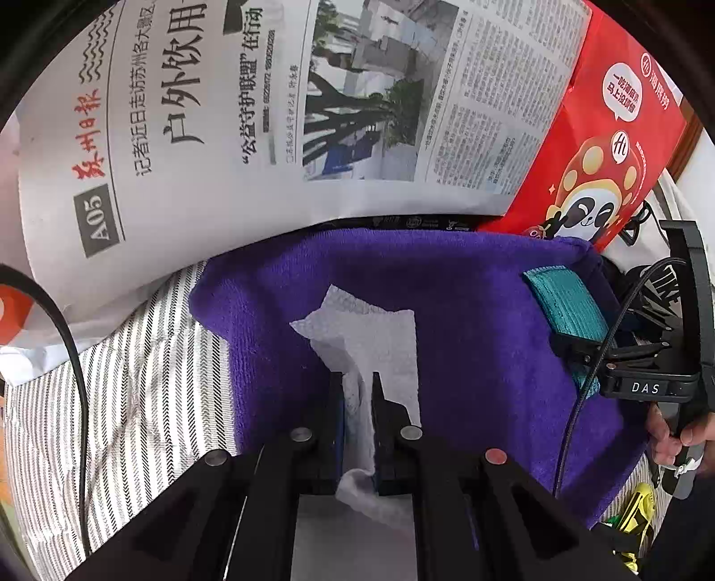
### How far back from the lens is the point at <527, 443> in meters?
0.131

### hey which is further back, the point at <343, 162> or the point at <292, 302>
point at <292, 302>

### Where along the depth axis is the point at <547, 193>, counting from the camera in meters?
0.161

